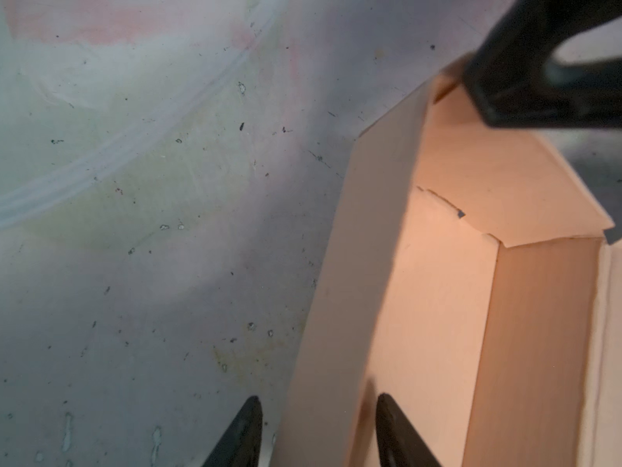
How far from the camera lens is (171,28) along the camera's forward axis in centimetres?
18.1

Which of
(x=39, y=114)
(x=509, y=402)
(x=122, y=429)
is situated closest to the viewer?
(x=509, y=402)

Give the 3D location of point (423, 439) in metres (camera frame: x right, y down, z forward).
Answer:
(0.049, 0.084, 0.106)

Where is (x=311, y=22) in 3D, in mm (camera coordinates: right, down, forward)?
(1, -124, 177)

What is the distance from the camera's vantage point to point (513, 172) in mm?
98

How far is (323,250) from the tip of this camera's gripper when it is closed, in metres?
0.073

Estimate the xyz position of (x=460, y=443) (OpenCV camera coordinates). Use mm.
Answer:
(70, 91, 112)

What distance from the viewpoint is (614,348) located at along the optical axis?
0.098 meters

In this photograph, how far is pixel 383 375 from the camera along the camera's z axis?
10.4 cm

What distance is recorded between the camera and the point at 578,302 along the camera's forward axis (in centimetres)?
10.3

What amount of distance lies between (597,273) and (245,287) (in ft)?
0.516

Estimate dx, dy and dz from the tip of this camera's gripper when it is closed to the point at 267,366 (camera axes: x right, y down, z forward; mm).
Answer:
(-24, 6, 42)

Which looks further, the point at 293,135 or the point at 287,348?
the point at 293,135

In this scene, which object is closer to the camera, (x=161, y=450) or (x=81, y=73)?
(x=161, y=450)

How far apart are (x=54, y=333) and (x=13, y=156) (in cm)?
10.4

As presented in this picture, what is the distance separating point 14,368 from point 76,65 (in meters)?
0.171

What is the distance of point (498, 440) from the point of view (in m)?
0.104

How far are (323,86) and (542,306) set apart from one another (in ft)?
0.519

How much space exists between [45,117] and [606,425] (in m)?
0.316

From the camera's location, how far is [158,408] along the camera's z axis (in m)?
0.130

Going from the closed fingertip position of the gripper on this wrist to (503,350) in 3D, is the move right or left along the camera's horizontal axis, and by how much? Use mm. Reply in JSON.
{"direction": "right", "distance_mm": 89}

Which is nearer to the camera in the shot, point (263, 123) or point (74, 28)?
point (263, 123)

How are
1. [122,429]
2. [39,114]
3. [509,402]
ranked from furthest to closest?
[39,114], [122,429], [509,402]

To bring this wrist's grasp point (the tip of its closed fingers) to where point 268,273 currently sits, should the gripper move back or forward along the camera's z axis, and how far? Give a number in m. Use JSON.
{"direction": "forward", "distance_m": 0.053}

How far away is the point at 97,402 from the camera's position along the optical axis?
13.2 cm

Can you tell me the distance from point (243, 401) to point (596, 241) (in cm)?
17.2

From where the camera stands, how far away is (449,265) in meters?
0.124
